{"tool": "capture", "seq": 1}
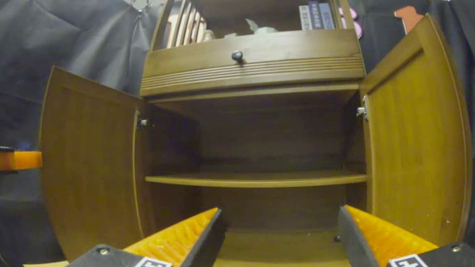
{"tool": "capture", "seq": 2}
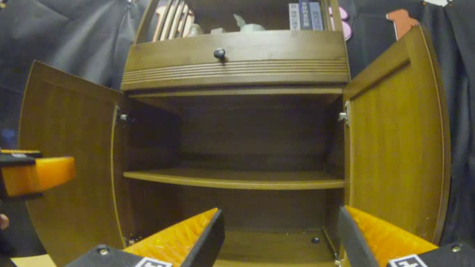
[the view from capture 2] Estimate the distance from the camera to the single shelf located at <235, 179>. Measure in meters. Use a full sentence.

Measured from the camera, the single shelf located at <235, 179> is 0.504 m away.

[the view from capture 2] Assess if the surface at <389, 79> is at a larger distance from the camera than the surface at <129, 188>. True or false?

false

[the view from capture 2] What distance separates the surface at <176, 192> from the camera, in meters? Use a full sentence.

The surface at <176, 192> appears at a camera distance of 0.764 m.

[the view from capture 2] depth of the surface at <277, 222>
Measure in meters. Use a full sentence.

The distance from the camera to the surface at <277, 222> is 0.774 m.

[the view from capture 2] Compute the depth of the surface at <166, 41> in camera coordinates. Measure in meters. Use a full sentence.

The depth at the surface at <166, 41> is 0.474 m.

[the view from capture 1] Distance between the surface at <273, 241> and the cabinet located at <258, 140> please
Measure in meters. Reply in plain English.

Straight-line distance, the surface at <273, 241> to the cabinet located at <258, 140>: 0.412 m.

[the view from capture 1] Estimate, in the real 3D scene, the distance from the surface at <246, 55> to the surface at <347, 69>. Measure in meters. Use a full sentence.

Measured point to point, the surface at <246, 55> and the surface at <347, 69> are 0.216 m apart.

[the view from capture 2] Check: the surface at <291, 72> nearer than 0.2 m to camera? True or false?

false

